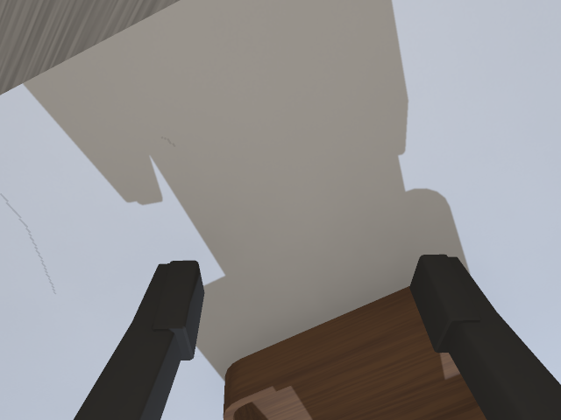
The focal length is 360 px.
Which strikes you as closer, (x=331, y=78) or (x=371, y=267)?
(x=331, y=78)

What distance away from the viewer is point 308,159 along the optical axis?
0.10m

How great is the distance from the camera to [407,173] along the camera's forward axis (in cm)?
10.8

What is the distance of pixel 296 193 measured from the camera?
108 mm

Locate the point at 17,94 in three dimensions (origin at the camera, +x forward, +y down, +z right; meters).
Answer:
(0.088, -0.028, -0.064)

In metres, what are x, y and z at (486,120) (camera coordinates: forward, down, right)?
(0.103, -0.025, 0.058)

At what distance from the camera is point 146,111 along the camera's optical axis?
0.09 meters

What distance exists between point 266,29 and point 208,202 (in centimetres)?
4.9

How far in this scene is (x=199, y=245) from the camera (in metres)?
0.11

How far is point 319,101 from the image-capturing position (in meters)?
0.10

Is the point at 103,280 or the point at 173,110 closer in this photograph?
the point at 173,110

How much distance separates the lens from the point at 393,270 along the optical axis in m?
0.13

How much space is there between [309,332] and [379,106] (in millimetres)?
83

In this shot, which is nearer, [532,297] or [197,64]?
[197,64]

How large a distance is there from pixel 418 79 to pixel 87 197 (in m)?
0.10

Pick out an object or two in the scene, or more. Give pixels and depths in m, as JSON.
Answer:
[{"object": "tray", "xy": [357, 383], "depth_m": 0.148}]

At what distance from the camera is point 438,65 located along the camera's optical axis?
0.309 ft

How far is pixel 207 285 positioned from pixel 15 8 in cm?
8.8
